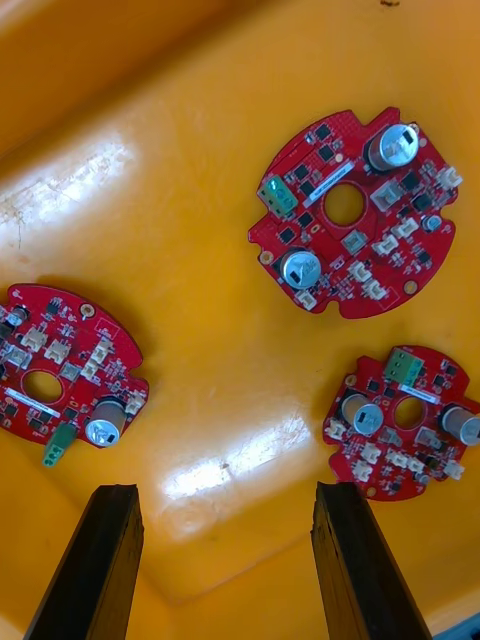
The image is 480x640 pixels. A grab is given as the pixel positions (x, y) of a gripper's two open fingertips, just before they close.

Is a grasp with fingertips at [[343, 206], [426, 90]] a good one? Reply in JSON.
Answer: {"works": true}

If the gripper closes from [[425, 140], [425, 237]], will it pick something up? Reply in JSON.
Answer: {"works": false, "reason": "slips"}

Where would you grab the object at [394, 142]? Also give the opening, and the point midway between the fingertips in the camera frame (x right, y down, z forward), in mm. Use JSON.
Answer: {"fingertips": [[367, 110], [405, 192]], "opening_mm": 39, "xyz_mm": [67, -68, 168]}

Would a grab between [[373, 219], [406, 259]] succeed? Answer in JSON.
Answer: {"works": true}

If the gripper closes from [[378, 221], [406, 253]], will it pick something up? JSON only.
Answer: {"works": true}

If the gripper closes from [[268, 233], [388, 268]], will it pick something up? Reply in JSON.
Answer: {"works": false, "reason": "slips"}

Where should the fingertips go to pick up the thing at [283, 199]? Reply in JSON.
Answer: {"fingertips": [[249, 223], [305, 170]]}

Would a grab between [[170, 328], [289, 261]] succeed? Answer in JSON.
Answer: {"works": false, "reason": "finger_hits_object"}

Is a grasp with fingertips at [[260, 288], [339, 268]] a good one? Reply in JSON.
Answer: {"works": true}

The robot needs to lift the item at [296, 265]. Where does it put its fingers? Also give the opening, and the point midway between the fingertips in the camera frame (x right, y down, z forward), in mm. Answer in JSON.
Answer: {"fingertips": [[258, 264], [337, 268]], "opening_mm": 36, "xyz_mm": [31, -20, 178]}

